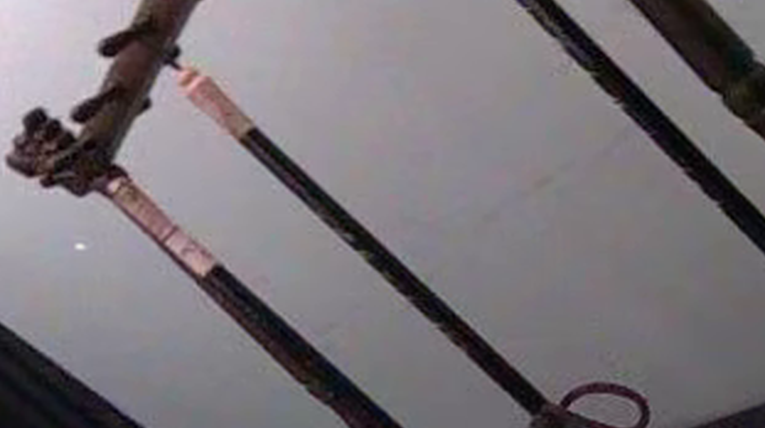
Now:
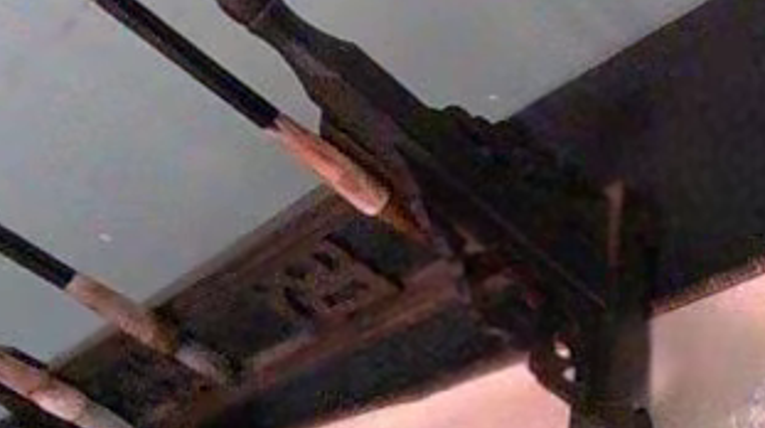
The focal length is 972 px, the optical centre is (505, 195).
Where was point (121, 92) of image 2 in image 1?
[579, 249]
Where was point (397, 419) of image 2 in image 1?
out of view
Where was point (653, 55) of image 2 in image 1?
out of view
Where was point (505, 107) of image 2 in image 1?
out of view
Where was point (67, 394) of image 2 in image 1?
out of view
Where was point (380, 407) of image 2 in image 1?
out of view
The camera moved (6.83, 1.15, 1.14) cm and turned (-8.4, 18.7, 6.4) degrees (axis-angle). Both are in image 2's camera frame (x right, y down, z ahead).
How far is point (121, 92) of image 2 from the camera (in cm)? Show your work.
Same point in image 1: (579, 249)
Lens distortion: small
With the camera's turn undone = (579, 249) rotated by (8.4, -18.7, -6.4) degrees = (254, 114)
Parallax in x = 254 - 121 = 133 px
Pixels from centre = 254 - 505 = -251 px
Depth = (focal length * move right - pixels from centre * move ahead) / parallax = (972 * 6.83 - (-251) * 1.14) / 133 = (6638.76 - (-286.14)) / 133 = 6924.9 / 133 = 52.1 cm
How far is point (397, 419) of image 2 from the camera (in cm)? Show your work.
Same point in image 1: out of view, so can't triangulate
Depth ~ 38.7 cm
